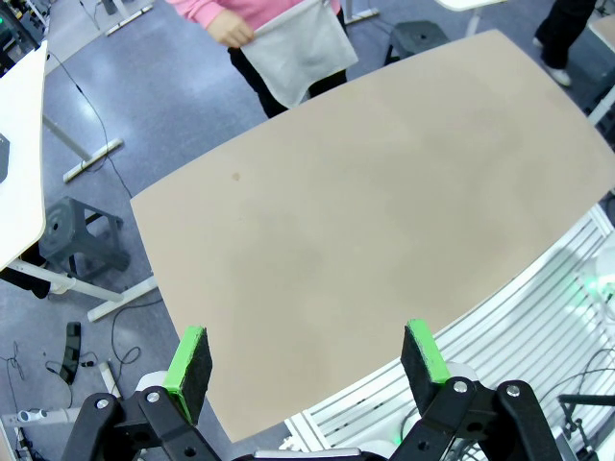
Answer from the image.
Q1. How far off is the surface at x=6, y=233 from whoever took this picture? Give it in cm. Roughly is fine. Just the number.
A1. 80

Q2. What's the depth of the surface at x=522, y=327 in this frame? Give it in cm. Roughly is fine. Just the number.
A2. 72

Q3. From this vantage point, how far off is the surface at x=116, y=371? Give it in cm. Roughly is fine. Just the number.
A3. 152

Q4. Tell me how far into the scene the surface at x=71, y=160 sits, measured from the camera. Give it in cm. Roughly is fine. Just the number.
A4. 200

Q5. How far would I have to move to get from the surface at x=530, y=366 to the surface at x=116, y=371 in a straight line? Give it in cm. Roughly is fine. Just the number.
A5. 178

Q6. In three-dimensional space, how far apart are the surface at x=6, y=233 and the surface at x=61, y=230? Give it in cm. Roughly is fine. Just the number.
A6. 57

Q7. Give an estimate of the distance between the surface at x=522, y=327 and the surface at x=71, y=160. Give it in cm. Roughly is fine. Just the number.
A7. 261

Q8. What is the distance between the camera and the surface at x=530, y=366? Give it in cm. Roughly is fine. Just the number.
A8. 68

